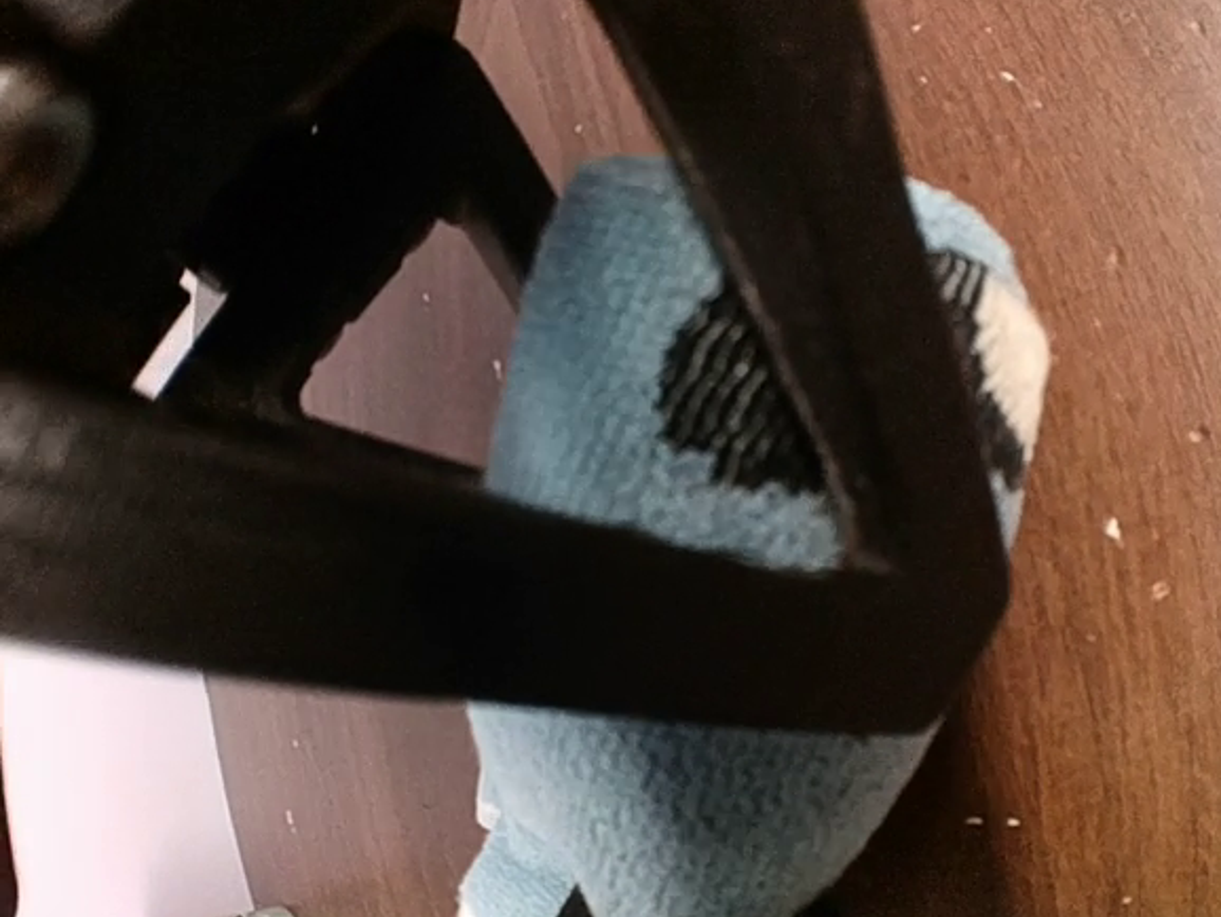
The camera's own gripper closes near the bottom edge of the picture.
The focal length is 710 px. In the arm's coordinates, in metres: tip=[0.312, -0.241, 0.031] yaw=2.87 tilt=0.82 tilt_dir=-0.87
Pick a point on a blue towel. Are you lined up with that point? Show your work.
Blue towel: pixel (658, 831)
Going straight down, the gripper lands at: (792, 829)
Offset right in the picture ≈ 0.017 m (measured in the arm's xy plane; from this camera angle, the point appears left of the landing spot)
Offset up in the picture ≈ 0.022 m
Picture right, in the arm's axes = (cos(yaw), sin(yaw)) = (cos(2.87), sin(2.87)) = (-0.963, 0.268)
Picture up, in the arm's axes = (-sin(yaw), cos(yaw)) = (-0.268, -0.963)
Move = offset right * picture right + offset up * picture up = 0.017 * (-0.963, 0.268) + 0.022 * (-0.268, -0.963) = (-0.022, -0.017) m
Target = tip + move = (0.312, -0.241) + (-0.022, -0.017) = (0.290, -0.258) m
Distance to move = sqrt((-0.022)^2 + (-0.017)^2) = 0.028 m
Lined up (within 0.02 m)? 0.028 >= 0.02, so no
